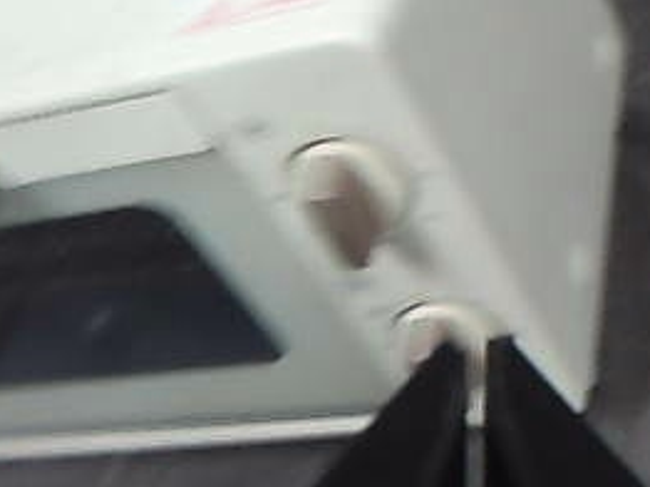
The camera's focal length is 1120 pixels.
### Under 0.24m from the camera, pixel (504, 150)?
No

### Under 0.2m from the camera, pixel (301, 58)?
No

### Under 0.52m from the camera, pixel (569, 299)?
Yes

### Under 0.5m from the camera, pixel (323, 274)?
Yes

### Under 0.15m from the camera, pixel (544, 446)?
Yes

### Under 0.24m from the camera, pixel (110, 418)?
No

